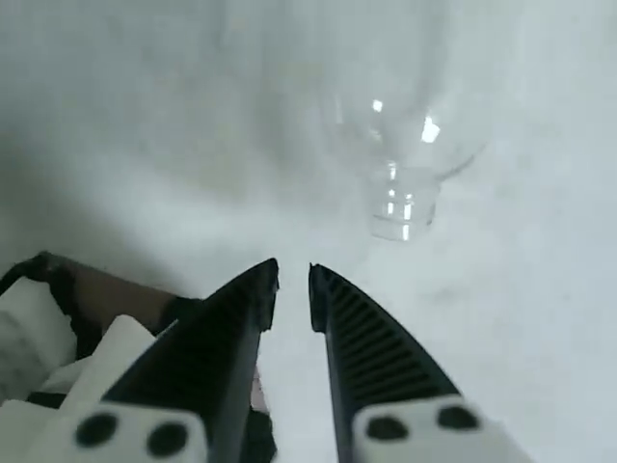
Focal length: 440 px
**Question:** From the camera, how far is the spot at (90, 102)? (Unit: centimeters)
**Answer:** Roughly 14.2 centimeters.

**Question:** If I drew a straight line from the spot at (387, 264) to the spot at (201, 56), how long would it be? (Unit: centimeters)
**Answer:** I'd say 9.8 centimeters.

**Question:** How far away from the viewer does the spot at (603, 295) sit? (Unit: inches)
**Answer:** Roughly 6.8 inches.

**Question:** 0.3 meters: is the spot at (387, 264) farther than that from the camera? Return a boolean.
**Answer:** False

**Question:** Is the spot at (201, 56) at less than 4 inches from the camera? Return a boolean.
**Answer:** False

